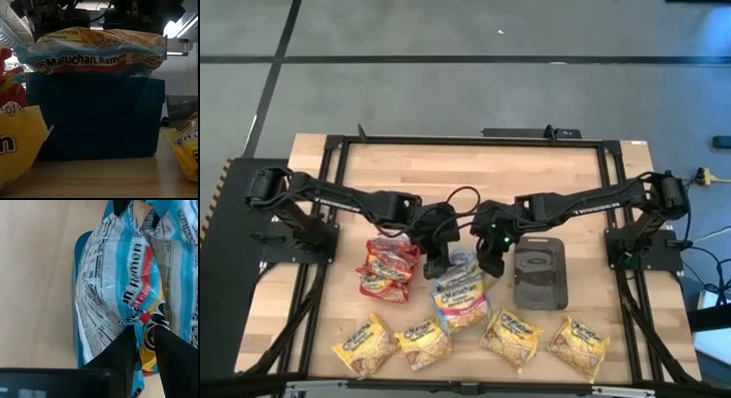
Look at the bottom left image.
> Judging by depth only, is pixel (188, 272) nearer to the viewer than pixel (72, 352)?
Yes
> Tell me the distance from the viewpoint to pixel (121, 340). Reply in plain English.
Maybe 3 inches.
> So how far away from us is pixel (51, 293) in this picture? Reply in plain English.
Roughly 8 inches.
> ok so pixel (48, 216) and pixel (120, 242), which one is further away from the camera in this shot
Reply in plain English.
pixel (48, 216)
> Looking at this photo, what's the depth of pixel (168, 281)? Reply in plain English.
Looks like 4 inches.
